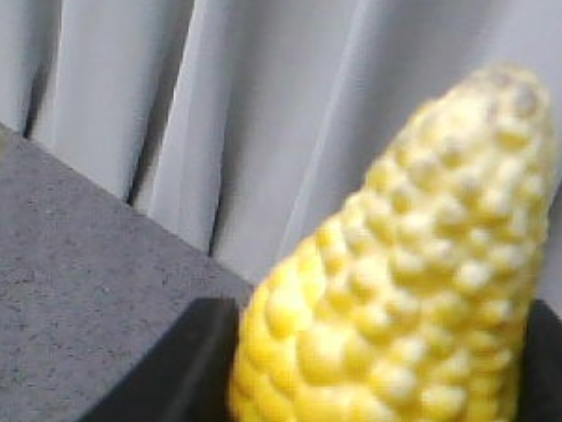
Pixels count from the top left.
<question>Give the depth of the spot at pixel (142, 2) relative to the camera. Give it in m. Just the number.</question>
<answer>0.739</answer>
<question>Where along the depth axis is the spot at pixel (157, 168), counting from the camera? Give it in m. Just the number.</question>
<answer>0.807</answer>
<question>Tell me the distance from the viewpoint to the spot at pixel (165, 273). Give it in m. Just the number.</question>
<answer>0.794</answer>
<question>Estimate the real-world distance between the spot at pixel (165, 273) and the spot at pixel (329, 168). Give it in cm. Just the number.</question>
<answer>18.9</answer>
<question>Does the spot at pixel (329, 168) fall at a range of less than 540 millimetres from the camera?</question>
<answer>no</answer>
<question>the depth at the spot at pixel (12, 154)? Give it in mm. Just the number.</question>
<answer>870</answer>
